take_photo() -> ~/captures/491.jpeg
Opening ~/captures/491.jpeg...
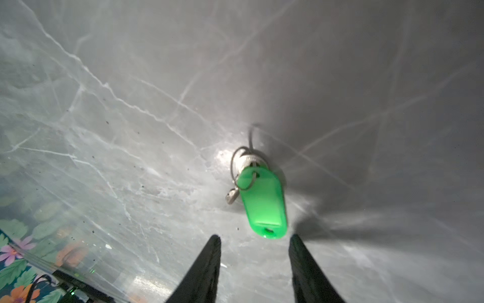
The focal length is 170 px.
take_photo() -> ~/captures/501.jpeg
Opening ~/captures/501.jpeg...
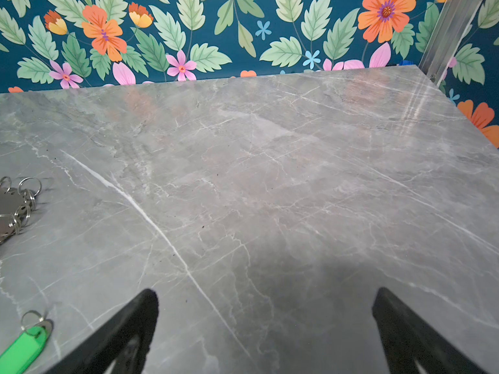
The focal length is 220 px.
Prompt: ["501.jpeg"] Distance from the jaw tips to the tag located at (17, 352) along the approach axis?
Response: 0.9 inches.

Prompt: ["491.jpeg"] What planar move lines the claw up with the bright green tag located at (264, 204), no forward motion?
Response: 0.3 inches to the right, then 0.9 inches up.

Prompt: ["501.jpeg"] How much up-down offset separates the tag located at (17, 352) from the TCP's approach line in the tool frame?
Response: 3.3 inches down.

